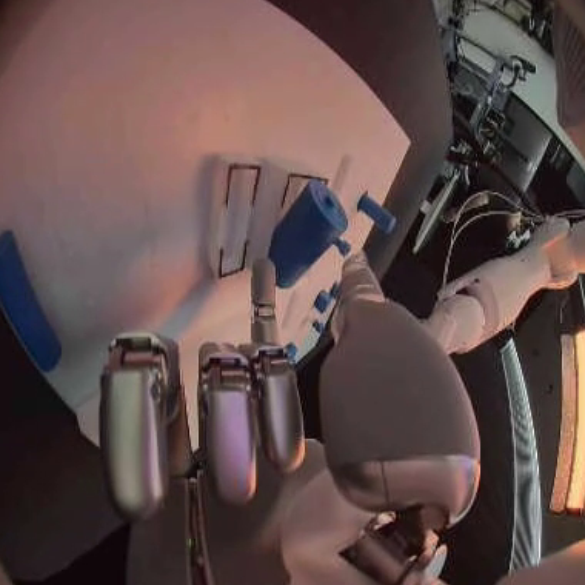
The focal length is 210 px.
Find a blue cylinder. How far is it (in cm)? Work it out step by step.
Position in the image: (316, 219)
Endpoints: (284, 218), (320, 253)
Apparent size = √((320 − 284)² + (253 − 218)²) = 50 px
True size ≈ 2.8 cm
Distance = focal length × true size / apparent size = 210 × 2.8 / 50 = 11.8 cm
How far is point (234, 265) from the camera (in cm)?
12.4
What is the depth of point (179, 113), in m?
0.057
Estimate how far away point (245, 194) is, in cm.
9.8
